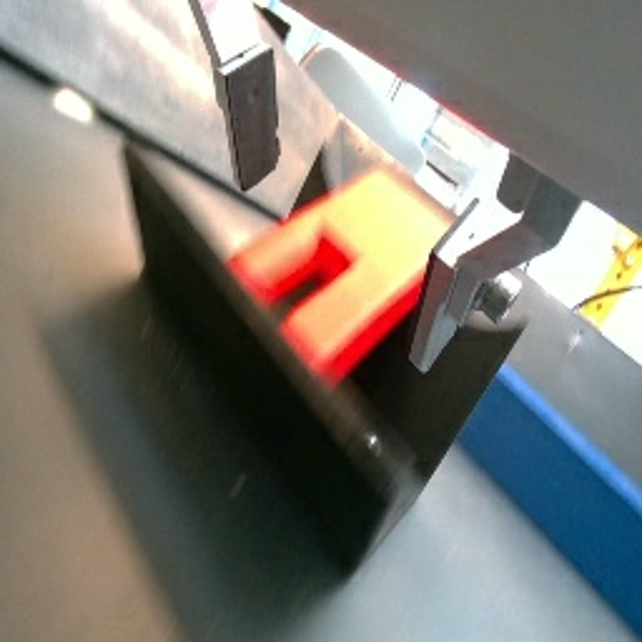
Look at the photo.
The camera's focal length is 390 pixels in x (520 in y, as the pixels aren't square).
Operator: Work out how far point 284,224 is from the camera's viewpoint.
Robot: It's about 15.6 cm away.
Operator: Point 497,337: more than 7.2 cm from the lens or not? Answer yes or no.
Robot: yes
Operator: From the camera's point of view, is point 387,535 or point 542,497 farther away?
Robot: Point 542,497 is more distant.
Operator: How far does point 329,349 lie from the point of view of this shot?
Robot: Close to 12.5 cm.
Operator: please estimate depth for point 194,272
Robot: Somewhere near 11.8 cm.
